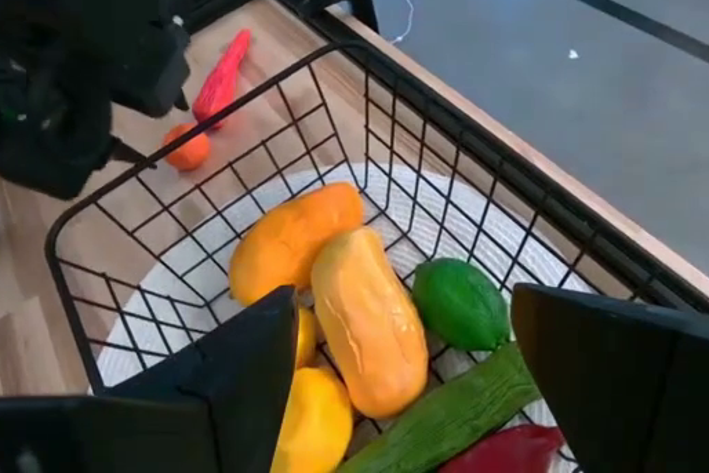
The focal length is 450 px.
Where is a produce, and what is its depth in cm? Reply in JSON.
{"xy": [460, 301], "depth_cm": 27.1}
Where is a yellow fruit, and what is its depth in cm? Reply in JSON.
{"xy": [316, 429], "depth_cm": 24.5}
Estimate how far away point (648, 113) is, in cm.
145.9
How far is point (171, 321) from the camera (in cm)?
35.3
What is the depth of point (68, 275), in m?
0.395
